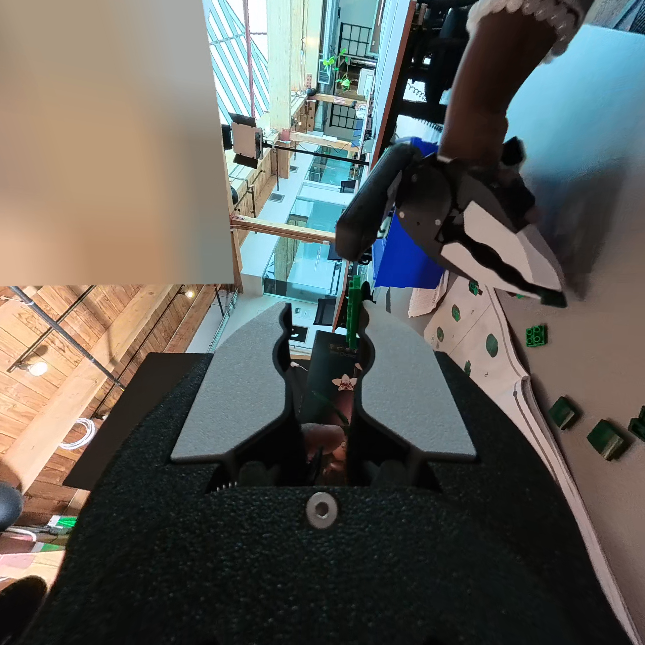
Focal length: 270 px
What depth would a depth sensor at the camera report for pixel (191, 434)? Reply in plain English.
68 mm.
what is distance of pixel (392, 130) to the camera
Reply in plain English.
Roughly 1631 mm.
Could you tell me how far apart pixel (191, 434) and pixel (308, 407) really are? Reply in plain English.
I get 329 mm.
Pixel (113, 442) is how far from the camera? Reply in plain English.
518 mm from the camera.
Range to pixel (448, 384)? Reply in plain English.
About 80 mm.
How far off is pixel (531, 251) from whoever took this picture? Reply in plain English.
Close to 193 mm.
